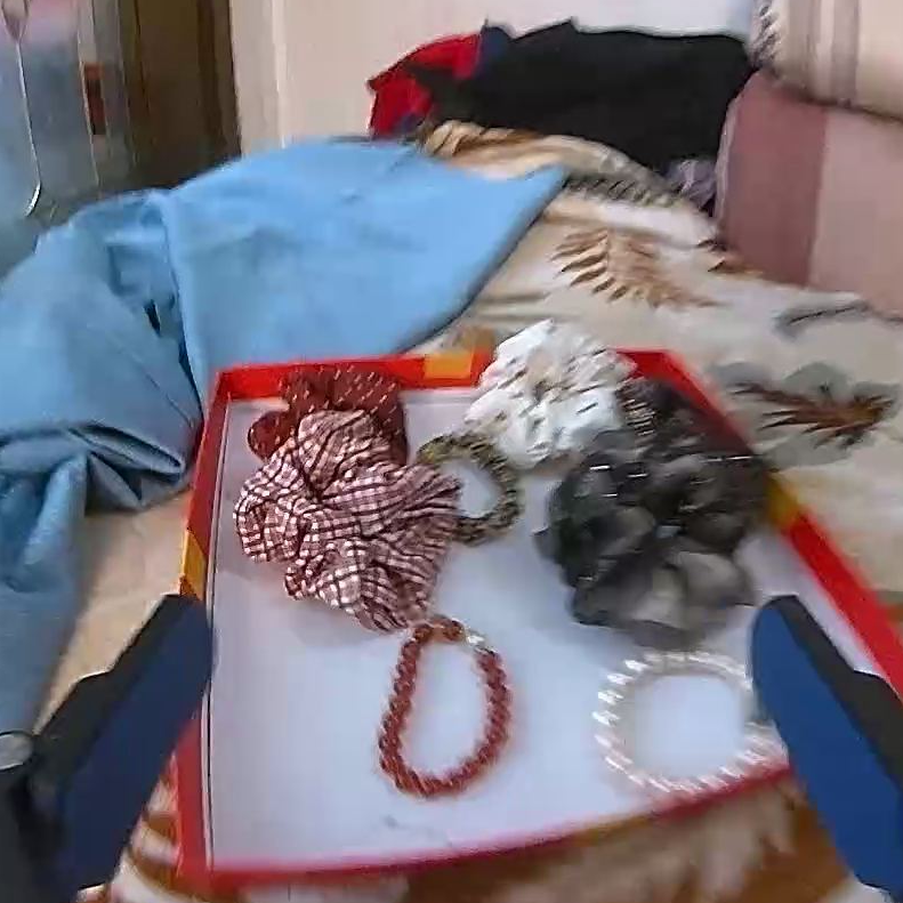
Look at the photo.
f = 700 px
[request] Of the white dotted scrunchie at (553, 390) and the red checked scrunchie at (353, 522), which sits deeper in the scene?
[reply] the white dotted scrunchie
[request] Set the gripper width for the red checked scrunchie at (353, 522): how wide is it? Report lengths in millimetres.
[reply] approx. 83 millimetres
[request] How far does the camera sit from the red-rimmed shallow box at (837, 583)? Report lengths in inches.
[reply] approx. 10.7 inches
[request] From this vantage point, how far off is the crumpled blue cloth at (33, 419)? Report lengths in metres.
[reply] approx. 0.285 metres
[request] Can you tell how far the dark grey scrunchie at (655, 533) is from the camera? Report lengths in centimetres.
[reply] approx. 26.0 centimetres
